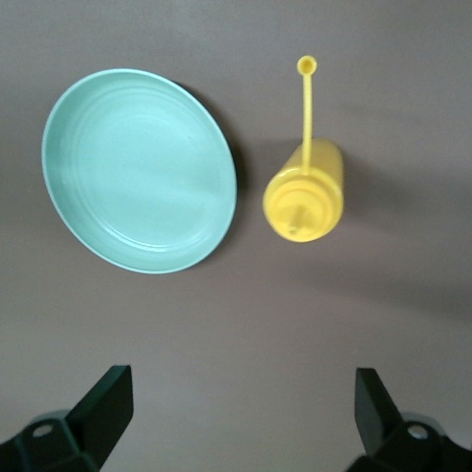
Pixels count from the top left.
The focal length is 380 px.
Question: With the yellow squeeze bottle as reference, answer right or left: where is the mint-green plate located at (140, 172) in the image?
Answer: left

Question: Relative to the mint-green plate located at (140, 172), is the yellow squeeze bottle closer to or farther from the camera?
Answer: closer

